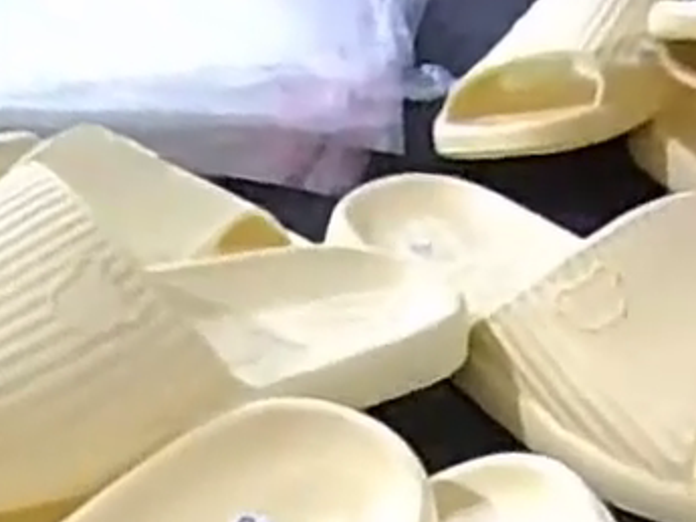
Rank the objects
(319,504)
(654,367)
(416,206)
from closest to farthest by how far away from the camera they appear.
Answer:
(319,504), (654,367), (416,206)

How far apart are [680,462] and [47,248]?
21.0 centimetres

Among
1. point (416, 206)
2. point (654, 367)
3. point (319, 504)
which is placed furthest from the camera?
point (416, 206)

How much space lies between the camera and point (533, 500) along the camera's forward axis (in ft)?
1.287

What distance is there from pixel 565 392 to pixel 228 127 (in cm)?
24.1

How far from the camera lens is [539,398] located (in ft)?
1.562

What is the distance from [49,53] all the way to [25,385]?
19.68 inches

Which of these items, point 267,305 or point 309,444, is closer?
point 309,444

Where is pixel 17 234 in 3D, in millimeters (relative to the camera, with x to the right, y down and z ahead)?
(-98, -8, 406)

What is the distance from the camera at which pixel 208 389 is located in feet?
1.305

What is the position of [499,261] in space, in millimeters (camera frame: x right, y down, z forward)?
(66, 0, 595)

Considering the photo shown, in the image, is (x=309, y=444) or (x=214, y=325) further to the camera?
(x=214, y=325)

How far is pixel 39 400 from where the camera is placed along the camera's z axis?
14.70 inches

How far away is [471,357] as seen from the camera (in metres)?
0.498

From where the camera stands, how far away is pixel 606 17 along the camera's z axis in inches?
26.53

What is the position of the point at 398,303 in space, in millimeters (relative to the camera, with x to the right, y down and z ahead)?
(18, 15, 494)

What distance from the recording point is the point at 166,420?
1.286 feet

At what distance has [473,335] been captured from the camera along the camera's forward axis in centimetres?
49.8

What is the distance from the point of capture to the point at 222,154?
0.635 meters

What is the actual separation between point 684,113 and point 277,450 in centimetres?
35.1

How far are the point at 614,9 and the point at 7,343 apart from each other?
0.400 metres

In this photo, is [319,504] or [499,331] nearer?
[319,504]
